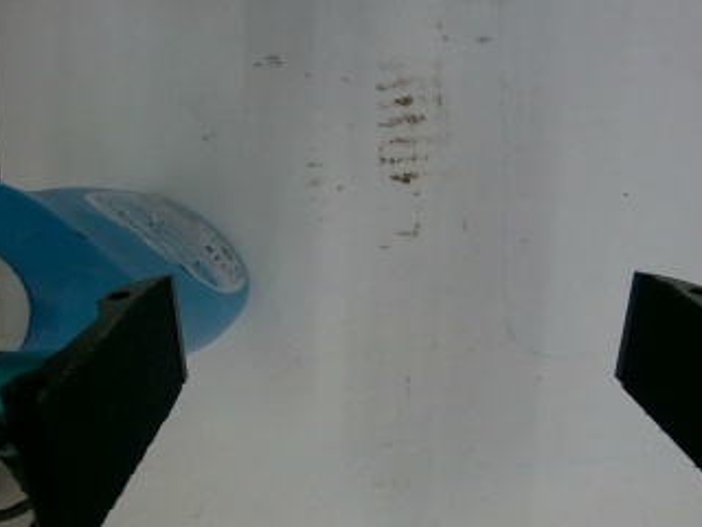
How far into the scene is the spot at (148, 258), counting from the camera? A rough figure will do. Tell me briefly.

The camera sees the spot at (148, 258) at a depth of 16 centimeters.

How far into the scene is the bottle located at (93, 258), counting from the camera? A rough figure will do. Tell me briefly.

The camera sees the bottle located at (93, 258) at a depth of 13 centimeters.

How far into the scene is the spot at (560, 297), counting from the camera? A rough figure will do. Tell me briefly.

The camera sees the spot at (560, 297) at a depth of 30 centimeters.

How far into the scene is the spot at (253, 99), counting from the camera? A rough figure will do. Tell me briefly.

The camera sees the spot at (253, 99) at a depth of 28 centimeters.

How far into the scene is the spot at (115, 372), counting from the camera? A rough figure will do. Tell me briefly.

The camera sees the spot at (115, 372) at a depth of 7 centimeters.

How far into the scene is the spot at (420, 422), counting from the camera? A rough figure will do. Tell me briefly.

The camera sees the spot at (420, 422) at a depth of 31 centimeters.

